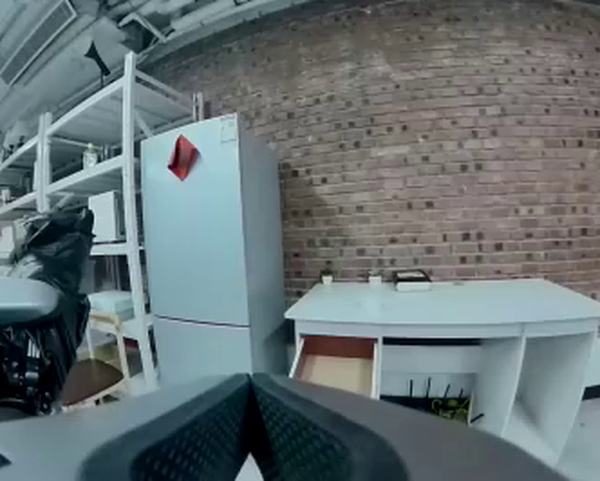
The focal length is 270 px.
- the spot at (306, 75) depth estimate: 1.56 m
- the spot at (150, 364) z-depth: 1.16 m
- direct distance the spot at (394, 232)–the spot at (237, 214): 0.88 m
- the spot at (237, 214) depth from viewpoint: 1.03 m
